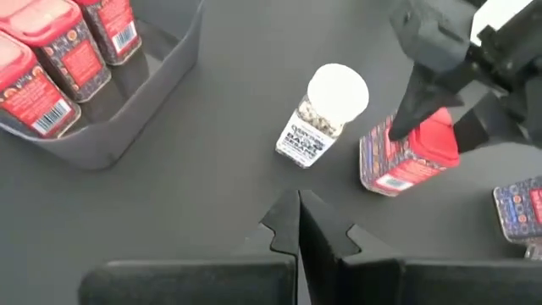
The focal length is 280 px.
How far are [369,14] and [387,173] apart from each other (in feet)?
0.941

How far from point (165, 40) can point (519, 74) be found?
0.324 metres

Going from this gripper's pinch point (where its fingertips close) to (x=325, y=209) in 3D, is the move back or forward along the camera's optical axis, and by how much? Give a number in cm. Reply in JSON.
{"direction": "back", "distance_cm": 2.4}

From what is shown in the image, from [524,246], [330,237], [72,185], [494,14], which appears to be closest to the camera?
[330,237]

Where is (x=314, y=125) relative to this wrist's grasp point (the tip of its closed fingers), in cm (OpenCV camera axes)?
(2.3, -4.1, 11.3)

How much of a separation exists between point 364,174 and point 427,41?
0.518 feet

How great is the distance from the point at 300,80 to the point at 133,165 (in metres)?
0.209

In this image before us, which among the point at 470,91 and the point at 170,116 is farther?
the point at 470,91

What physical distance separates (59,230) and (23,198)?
4.1 cm

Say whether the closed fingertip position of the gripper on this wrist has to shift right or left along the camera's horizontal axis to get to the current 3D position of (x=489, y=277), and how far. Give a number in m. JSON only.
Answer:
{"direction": "right", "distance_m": 0.017}

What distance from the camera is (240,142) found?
288 mm

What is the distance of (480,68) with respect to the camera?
0.594 ft

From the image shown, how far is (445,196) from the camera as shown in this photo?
31.9 centimetres

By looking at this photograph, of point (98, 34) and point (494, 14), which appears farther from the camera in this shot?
point (494, 14)

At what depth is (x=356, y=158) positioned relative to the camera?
31.2cm

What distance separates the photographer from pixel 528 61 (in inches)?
6.62

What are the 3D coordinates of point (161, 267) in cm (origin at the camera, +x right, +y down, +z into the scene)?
(-1.5, 1.5, 3.6)

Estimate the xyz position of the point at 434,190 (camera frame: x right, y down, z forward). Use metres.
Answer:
(0.190, 0.042, 0.320)

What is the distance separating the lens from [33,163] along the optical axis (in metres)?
0.236

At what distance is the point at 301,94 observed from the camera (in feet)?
1.084

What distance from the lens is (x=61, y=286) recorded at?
8.17 inches

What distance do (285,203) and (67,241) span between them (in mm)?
219

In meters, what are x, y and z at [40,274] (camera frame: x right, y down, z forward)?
(-0.176, 0.092, 0.207)

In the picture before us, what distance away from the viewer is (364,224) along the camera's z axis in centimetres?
28.3

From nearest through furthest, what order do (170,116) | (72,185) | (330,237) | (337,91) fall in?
(330,237) < (337,91) < (72,185) < (170,116)

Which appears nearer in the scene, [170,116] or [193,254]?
[193,254]

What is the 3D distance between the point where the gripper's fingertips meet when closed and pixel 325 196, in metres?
0.184
